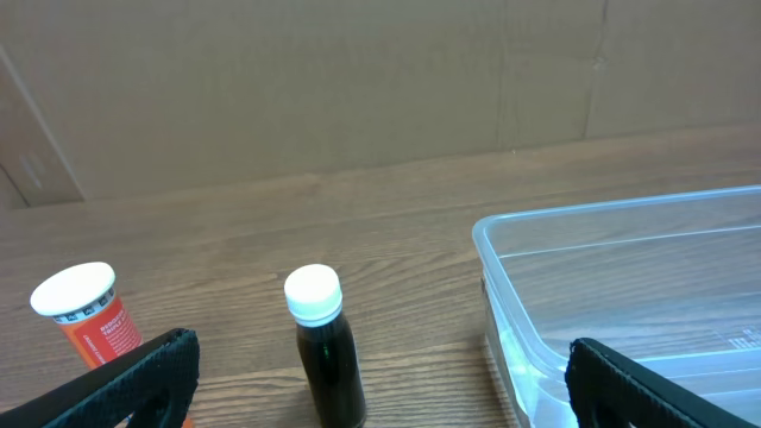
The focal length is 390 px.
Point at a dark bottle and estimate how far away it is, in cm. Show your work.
Position in the image: (313, 285)
Opposite edges: (299, 354), (354, 341)
Size in pixels = sqrt((354 - 299)**2 + (354 - 341)**2) = 57 px
Actual size ~ 3.1 cm
Distance from the camera = focal length * actual size / size in pixels = 390 * 3.1 / 57 = 21.2 cm
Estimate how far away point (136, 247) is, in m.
0.47
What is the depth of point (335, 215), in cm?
49.7
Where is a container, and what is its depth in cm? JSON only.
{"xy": [630, 274], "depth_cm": 34.6}
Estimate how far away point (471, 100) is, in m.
0.58
